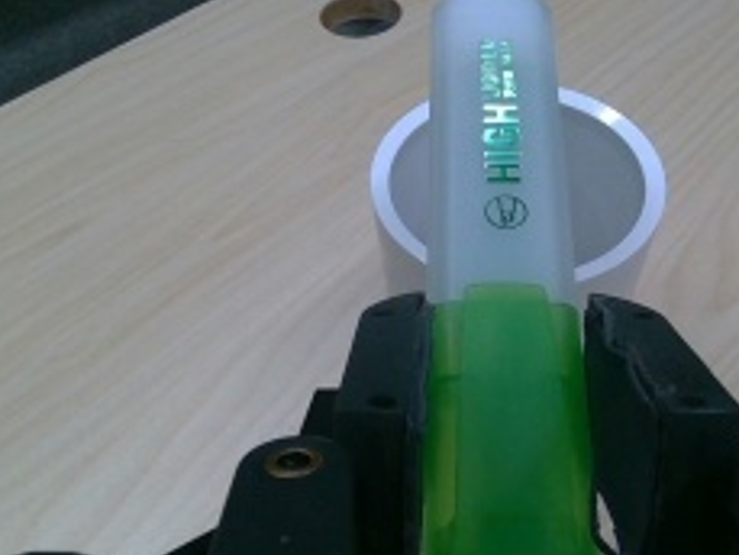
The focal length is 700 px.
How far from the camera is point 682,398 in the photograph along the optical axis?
7.2cm

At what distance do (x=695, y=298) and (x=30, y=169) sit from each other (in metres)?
0.328

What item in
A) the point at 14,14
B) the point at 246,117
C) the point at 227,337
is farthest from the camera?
the point at 14,14

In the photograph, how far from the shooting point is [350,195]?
343 millimetres

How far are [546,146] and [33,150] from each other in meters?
0.348

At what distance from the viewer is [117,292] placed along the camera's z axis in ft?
1.049

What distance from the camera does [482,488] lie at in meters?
0.078

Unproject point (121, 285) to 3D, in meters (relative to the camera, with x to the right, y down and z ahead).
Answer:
(-0.108, 0.004, 0.322)

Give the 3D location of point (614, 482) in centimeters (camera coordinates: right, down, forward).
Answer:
(3.0, 2.5, 8.1)

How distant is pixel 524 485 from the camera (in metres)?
0.077

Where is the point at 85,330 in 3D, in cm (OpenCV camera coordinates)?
(-11.8, 2.3, 30.8)

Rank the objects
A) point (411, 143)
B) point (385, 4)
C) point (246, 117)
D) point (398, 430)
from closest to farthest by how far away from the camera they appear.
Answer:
1. point (398, 430)
2. point (411, 143)
3. point (246, 117)
4. point (385, 4)

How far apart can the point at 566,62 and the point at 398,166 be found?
0.221m

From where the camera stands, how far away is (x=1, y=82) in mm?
1614

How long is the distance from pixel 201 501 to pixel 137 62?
28.1 cm

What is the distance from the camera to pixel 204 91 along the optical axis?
16.02 inches

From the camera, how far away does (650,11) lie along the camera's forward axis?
419 mm

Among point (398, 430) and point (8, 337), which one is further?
point (8, 337)

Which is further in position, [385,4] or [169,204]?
[385,4]

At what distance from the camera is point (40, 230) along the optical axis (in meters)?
0.349

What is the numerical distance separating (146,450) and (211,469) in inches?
1.06

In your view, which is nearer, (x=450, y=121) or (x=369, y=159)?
(x=450, y=121)
